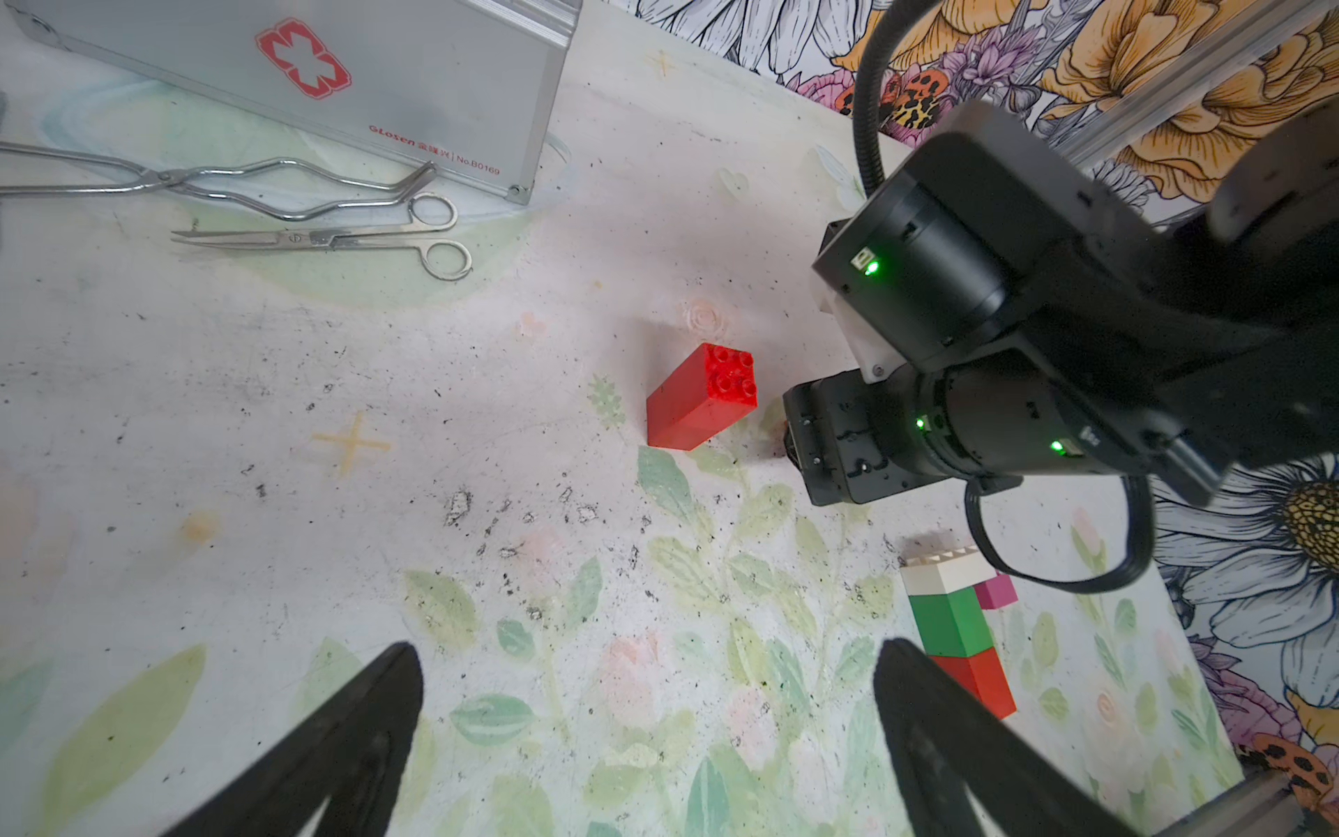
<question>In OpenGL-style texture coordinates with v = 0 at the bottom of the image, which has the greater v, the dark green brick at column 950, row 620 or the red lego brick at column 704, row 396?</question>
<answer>the red lego brick</answer>
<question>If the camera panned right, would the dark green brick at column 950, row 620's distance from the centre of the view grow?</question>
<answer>no</answer>
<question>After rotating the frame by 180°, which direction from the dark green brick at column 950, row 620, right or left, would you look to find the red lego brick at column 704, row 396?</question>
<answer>right</answer>
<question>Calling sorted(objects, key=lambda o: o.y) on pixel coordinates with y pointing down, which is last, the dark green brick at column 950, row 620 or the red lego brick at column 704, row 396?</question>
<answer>the dark green brick</answer>
